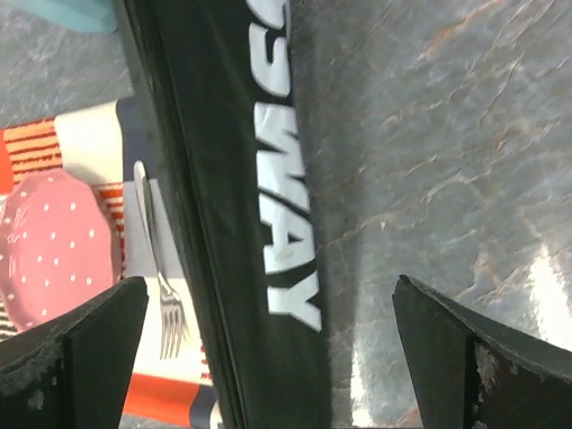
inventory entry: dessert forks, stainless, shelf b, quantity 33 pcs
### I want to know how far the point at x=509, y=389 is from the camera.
Approximately 7.8cm.

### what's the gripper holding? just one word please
nothing

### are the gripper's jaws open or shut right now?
the jaws are open, with a wide gap between them.

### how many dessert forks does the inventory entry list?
33 pcs

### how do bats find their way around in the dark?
most bats use echolocation, making high-pitched calls and listening for the echoes.

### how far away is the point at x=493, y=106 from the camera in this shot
Approximately 30.2cm.

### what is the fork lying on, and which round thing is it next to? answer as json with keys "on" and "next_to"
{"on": "striped cloth", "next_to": "pink plate with white dots"}

